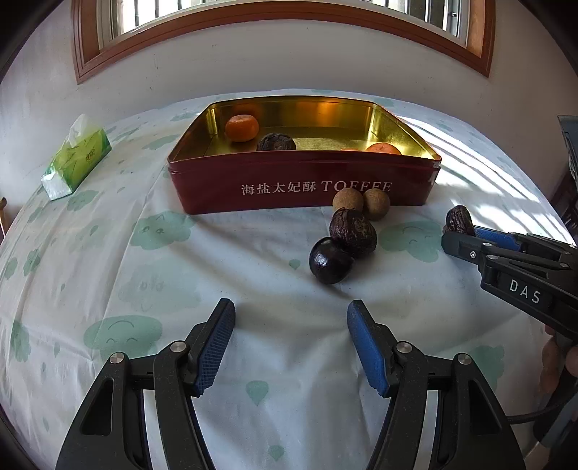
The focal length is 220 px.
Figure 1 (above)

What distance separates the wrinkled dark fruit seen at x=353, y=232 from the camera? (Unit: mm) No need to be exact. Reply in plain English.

The range from the camera to the wrinkled dark fruit seen at x=353, y=232 is 135 millimeters.

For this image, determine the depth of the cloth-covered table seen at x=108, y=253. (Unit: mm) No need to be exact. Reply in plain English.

The camera is separated from the cloth-covered table seen at x=108, y=253 by 146 millimeters.

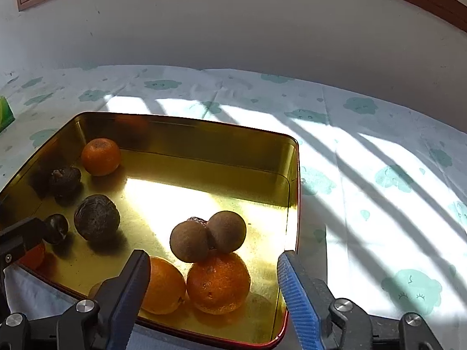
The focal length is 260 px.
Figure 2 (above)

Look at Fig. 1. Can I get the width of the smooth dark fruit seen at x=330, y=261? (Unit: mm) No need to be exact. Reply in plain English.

To fit around the smooth dark fruit seen at x=330, y=261, the fingers should spread 24 millimeters.

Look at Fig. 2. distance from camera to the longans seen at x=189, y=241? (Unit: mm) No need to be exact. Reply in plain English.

The camera depth at the longans seen at x=189, y=241 is 145 millimeters.

